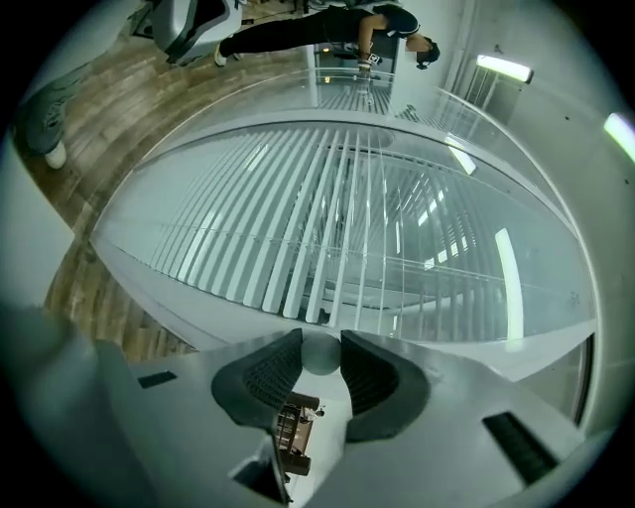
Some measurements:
Can you tell how far the point at (313, 228) is from the camera? [cm] No need to be exact. Leave out the unit.
Answer:
18
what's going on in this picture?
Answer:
it's a fisheye view past a gripper's dark fingers, showing a glossy surface with striped reflections, a wood floor and a person in dark clothes near the top.
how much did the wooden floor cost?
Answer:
i can't tell what the floor cost from a photo.
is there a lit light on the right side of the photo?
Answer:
yes, there is.
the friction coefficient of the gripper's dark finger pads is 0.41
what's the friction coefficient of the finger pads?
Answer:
it's 0.41, going by the note.
